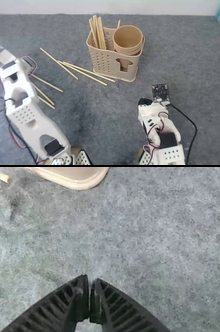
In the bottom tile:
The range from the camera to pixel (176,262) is 6.9 inches.
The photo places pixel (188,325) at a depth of 6.4 inches.
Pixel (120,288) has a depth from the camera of 6.8 inches.
